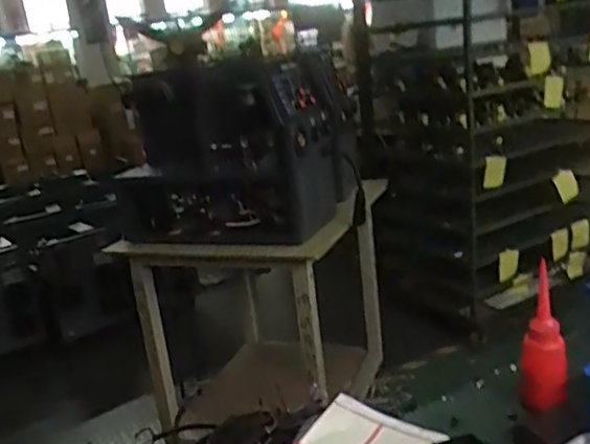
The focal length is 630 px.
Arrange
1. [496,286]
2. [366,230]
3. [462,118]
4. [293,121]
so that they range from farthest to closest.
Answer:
[496,286] → [462,118] → [366,230] → [293,121]

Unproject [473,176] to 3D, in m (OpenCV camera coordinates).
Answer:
(0.650, -0.166, 2.301)

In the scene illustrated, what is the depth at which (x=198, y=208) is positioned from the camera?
5.532 ft

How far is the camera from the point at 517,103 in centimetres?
247.2

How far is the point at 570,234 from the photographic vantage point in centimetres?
274.0

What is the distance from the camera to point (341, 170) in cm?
184.4

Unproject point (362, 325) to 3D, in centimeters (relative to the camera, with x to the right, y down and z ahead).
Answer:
(24.3, 37.2, 227.5)

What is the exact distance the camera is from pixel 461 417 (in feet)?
2.36

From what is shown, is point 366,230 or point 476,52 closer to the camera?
point 366,230

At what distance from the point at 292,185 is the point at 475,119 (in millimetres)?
1028

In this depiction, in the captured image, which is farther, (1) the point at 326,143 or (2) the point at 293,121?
(1) the point at 326,143

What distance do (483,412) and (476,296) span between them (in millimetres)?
1844

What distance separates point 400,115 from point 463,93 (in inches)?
20.43

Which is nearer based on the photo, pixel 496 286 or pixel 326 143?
pixel 326 143

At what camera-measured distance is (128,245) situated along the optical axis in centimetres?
170.9

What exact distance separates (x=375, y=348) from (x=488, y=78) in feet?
3.58

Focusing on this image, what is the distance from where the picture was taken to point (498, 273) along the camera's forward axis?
8.230ft

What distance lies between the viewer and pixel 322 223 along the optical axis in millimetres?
1767

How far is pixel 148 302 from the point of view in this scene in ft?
5.58

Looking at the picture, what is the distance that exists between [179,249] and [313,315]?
411mm

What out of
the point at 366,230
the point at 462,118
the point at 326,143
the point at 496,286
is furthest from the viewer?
the point at 496,286

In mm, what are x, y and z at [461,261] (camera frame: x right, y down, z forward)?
(678, 160, 2566)

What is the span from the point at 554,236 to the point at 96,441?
2014 millimetres
